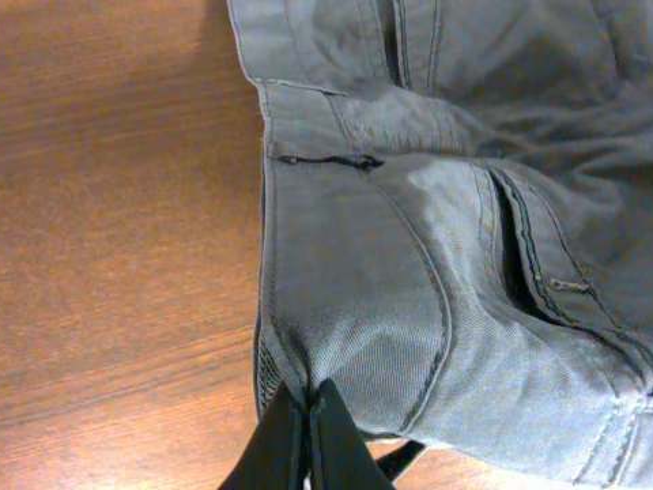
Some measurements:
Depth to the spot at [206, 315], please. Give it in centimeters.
It's roughly 29 centimeters from the lens.
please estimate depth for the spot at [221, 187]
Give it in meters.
That's 0.29 meters.
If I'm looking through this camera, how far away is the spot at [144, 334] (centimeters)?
The depth is 29 centimeters.
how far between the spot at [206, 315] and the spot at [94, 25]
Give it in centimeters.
Looks like 21 centimeters.
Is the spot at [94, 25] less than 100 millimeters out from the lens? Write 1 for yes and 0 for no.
0
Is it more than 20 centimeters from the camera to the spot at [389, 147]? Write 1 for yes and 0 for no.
1
